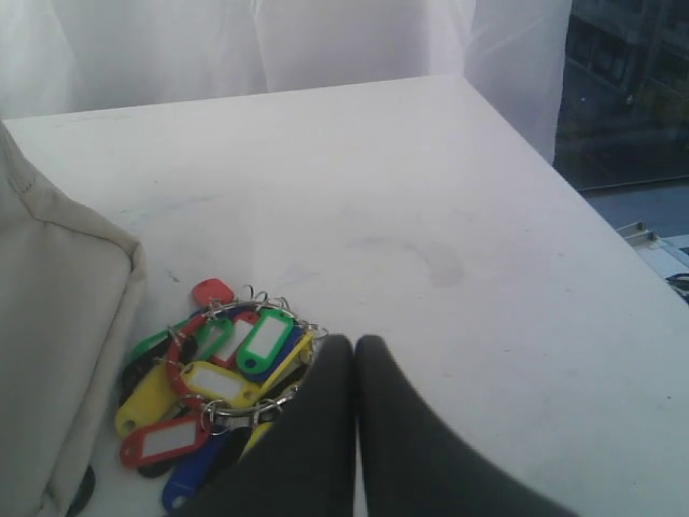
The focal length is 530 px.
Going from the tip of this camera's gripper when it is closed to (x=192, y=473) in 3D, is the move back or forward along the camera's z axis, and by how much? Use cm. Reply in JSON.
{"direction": "forward", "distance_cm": 15.4}

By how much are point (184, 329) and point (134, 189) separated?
24.5cm

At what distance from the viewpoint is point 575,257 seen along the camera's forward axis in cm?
41.3

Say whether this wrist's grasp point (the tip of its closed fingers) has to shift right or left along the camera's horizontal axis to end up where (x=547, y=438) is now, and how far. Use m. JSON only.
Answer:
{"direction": "right", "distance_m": 0.107}

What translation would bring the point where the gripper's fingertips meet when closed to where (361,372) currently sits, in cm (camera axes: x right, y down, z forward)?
(0.2, -0.8, -2.2)

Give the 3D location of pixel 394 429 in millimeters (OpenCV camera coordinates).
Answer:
(8, 29, 79)

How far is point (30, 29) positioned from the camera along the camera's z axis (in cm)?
71.2

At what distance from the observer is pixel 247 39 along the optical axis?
746 millimetres

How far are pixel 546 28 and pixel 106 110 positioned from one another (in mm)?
616

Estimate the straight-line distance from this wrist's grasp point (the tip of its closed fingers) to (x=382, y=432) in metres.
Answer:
0.04

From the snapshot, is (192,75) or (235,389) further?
(192,75)

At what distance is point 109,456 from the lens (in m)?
0.29

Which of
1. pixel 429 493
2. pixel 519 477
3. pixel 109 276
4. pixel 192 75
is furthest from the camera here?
pixel 192 75

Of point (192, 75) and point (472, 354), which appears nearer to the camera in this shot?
point (472, 354)

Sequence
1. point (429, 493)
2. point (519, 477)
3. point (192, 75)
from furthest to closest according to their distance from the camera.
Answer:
point (192, 75) > point (519, 477) > point (429, 493)

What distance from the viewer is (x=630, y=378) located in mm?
316

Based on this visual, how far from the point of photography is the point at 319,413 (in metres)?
0.08

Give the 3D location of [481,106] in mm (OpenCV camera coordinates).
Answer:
(175, -164, 677)

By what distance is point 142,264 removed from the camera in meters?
0.40

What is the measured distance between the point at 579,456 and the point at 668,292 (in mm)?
164

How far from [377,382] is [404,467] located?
25 millimetres

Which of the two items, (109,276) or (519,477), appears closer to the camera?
(519,477)

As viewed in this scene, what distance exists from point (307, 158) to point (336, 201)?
3.82 inches

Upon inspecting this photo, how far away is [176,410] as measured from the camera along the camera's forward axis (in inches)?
12.08

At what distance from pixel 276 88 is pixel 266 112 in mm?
119

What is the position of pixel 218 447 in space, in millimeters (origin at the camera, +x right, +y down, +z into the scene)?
(-67, 113, 284)

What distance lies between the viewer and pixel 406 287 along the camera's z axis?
39.2cm
